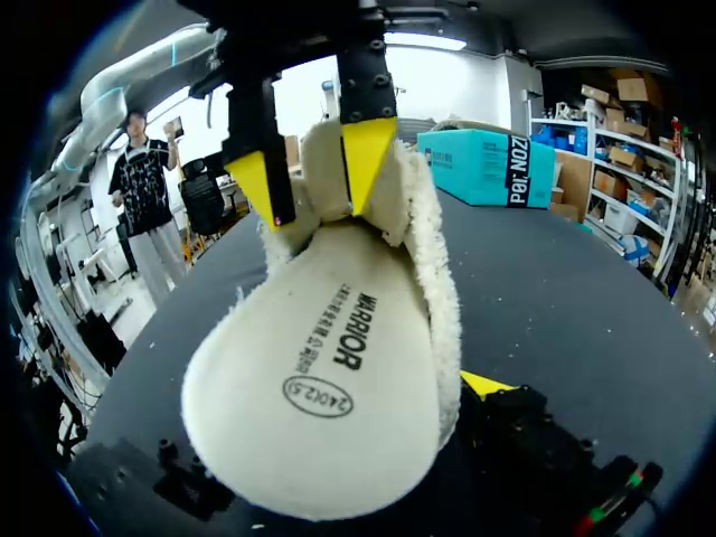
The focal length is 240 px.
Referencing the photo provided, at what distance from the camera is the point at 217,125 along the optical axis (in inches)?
85.18

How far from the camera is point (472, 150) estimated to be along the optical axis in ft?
1.105

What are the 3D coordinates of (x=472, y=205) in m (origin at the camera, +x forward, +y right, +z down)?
(0.393, 0.185, -0.150)

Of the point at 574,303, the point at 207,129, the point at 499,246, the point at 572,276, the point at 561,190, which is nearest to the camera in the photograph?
the point at 574,303

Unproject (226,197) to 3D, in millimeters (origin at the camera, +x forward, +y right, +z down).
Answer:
(2194, -1699, -1022)

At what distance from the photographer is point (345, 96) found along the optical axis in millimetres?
66

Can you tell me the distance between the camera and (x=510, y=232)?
287mm

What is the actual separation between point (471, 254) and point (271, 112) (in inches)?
8.78

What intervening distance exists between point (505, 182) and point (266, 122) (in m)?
0.436

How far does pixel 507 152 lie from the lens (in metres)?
0.330

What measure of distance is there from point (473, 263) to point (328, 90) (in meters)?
1.740

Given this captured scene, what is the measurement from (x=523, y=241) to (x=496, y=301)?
156 millimetres

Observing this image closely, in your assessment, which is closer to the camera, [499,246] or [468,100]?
[499,246]

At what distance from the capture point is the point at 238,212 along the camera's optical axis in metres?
2.289

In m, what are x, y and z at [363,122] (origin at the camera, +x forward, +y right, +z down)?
(0.068, -0.004, -0.057)

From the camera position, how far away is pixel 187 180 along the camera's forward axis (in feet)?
5.192

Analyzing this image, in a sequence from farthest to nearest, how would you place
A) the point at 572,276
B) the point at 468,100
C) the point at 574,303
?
1. the point at 468,100
2. the point at 572,276
3. the point at 574,303

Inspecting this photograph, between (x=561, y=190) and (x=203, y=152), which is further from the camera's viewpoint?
(x=203, y=152)

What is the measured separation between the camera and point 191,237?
243.8 centimetres

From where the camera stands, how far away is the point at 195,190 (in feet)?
5.524

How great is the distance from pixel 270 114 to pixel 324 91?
1802mm

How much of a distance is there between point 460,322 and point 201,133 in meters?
3.872

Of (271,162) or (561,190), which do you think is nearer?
(271,162)
